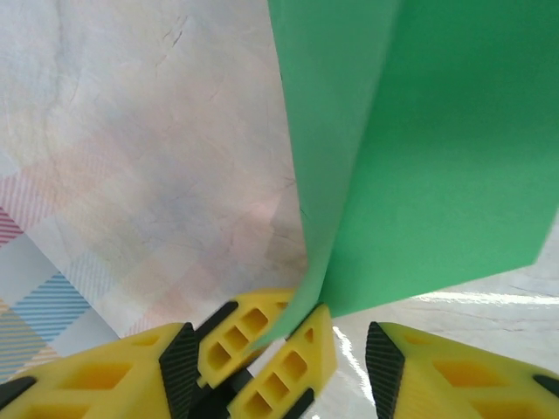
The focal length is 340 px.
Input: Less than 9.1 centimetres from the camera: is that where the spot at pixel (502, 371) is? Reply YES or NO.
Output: YES
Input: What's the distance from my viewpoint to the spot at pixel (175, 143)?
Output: 19.1 centimetres
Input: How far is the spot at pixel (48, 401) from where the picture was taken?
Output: 5.7 centimetres
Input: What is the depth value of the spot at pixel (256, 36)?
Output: 12.6 centimetres
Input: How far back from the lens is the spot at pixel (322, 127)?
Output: 13.3 centimetres
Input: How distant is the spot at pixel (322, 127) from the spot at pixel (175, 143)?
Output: 9.4 centimetres
